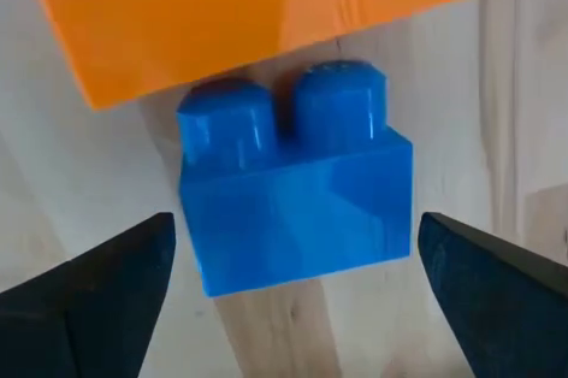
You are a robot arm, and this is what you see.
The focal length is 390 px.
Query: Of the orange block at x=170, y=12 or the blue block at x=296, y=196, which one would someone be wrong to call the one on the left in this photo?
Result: The blue block.
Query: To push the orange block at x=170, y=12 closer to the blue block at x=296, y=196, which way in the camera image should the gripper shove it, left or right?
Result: Right.
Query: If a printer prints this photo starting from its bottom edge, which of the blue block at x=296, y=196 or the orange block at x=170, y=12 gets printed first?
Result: The blue block.
